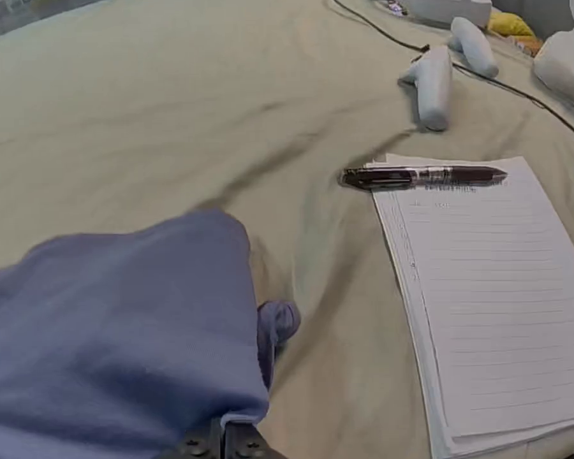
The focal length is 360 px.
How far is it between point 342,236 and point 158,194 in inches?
5.39

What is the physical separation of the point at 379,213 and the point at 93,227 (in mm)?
202

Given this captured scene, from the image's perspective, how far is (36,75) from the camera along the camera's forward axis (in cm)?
45.9

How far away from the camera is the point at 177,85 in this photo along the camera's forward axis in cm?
37.8

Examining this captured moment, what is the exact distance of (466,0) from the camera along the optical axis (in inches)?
19.35

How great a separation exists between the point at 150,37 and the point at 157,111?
26.8cm

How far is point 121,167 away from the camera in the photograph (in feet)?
0.918

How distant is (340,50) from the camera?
1.441ft

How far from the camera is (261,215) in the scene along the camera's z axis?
9.55 inches

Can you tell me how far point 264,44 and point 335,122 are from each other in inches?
8.38

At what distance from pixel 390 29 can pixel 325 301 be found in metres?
0.493

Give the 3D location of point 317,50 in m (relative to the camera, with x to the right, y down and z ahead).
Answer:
(0.045, -0.231, 0.438)

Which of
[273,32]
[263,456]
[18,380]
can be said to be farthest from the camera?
[273,32]

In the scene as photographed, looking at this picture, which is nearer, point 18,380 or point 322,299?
point 18,380

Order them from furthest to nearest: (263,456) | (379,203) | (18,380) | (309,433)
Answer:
(379,203)
(309,433)
(18,380)
(263,456)

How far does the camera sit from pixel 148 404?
0.118 m

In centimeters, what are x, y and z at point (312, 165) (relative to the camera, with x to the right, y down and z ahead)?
(2.0, -4.9, 27.8)

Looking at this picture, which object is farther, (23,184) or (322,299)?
(23,184)

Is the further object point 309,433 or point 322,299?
point 322,299

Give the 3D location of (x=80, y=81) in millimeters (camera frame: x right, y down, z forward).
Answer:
(-270, -209, 413)

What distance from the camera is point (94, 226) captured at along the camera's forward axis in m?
0.235

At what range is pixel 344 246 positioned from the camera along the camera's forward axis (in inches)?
8.89

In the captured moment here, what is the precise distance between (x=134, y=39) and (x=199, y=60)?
0.191m
